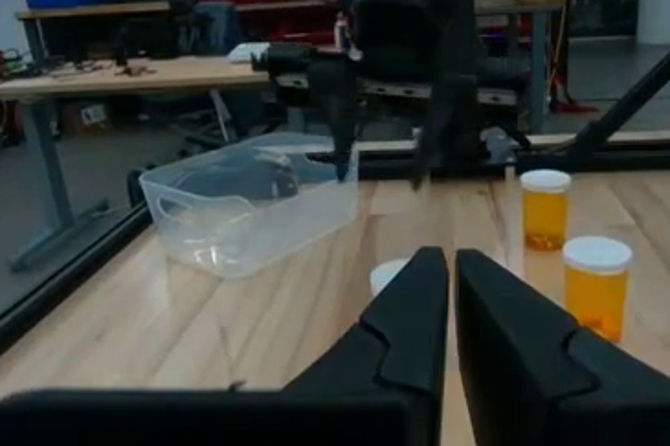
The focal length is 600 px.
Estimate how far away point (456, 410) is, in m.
0.362
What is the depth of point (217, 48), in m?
3.397
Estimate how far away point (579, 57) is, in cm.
520.8
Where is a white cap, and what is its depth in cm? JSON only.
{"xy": [593, 254], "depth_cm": 40.5}
